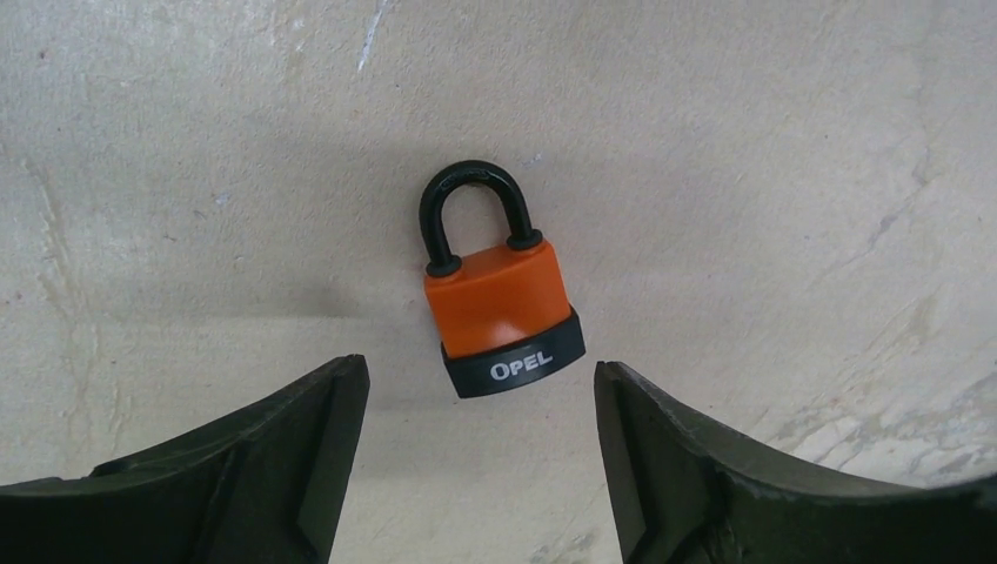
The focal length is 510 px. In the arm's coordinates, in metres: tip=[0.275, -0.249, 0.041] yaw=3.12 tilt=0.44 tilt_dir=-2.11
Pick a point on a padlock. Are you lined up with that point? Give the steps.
Padlock: pixel (503, 311)
Where the gripper would land: (472, 349)
Error right in the picture ≈ 0.011 m
Error up in the picture ≈ 0.012 m
Picture right, in the arm's axes = (cos(yaw), sin(yaw)) = (cos(3.12), sin(3.12)) = (-1.000, 0.022)
Picture up, in the arm's axes = (-sin(yaw), cos(yaw)) = (-0.022, -1.000)
Move = error right · picture right + error up · picture up = 0.011 · (-1.000, 0.022) + 0.012 · (-0.022, -1.000) = (-0.011, -0.012) m
Target = tip + move = (0.275, -0.249) + (-0.011, -0.012) = (0.264, -0.261) m
Distance to move = √((-0.011)² + (-0.012)²) = 0.016 m
Lined up (within 0.02 m)? 0.016 < 0.02, so yes
